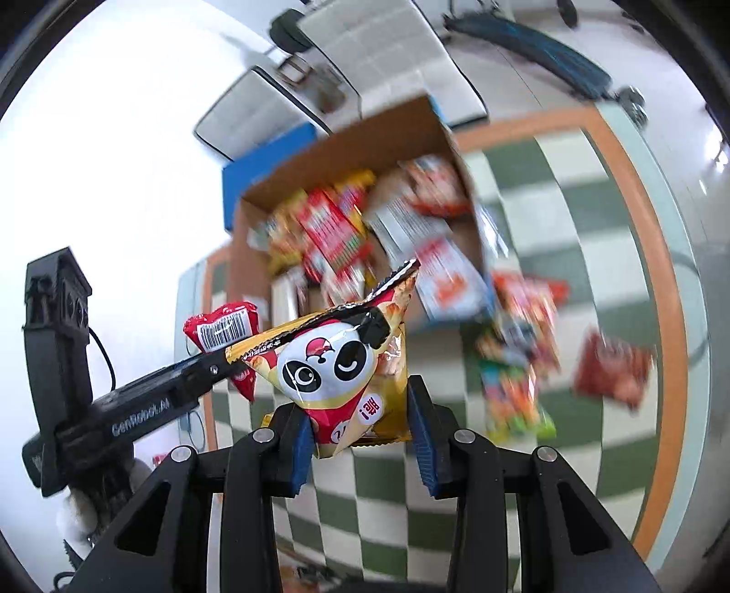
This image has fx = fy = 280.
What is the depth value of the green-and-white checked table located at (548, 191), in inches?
about 10.0 in
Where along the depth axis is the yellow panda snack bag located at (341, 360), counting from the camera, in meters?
about 0.093 m
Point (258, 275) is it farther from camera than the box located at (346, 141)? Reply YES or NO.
YES
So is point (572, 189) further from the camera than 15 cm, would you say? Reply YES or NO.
YES
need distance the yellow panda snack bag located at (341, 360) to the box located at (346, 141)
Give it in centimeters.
about 31.3 cm
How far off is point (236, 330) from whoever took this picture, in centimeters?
about 17.6 cm
